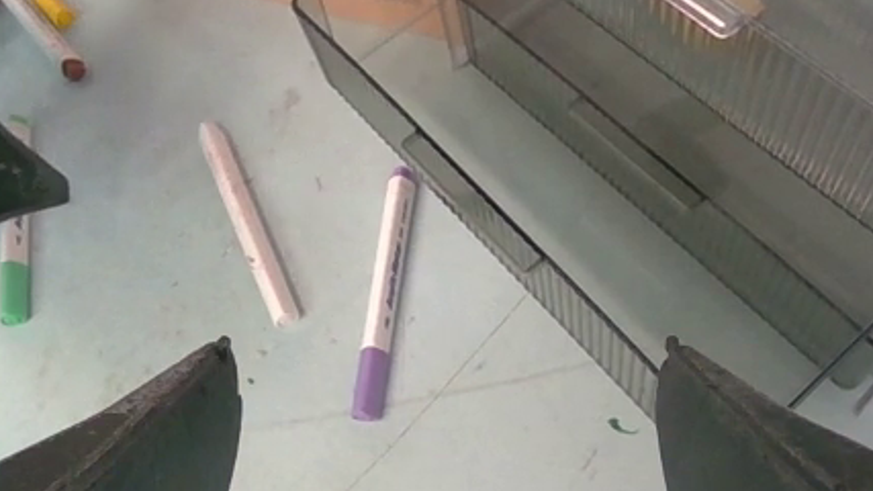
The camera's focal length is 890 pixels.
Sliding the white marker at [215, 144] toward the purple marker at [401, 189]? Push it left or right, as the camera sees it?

Right

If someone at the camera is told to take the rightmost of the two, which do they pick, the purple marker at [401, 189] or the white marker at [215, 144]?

The purple marker

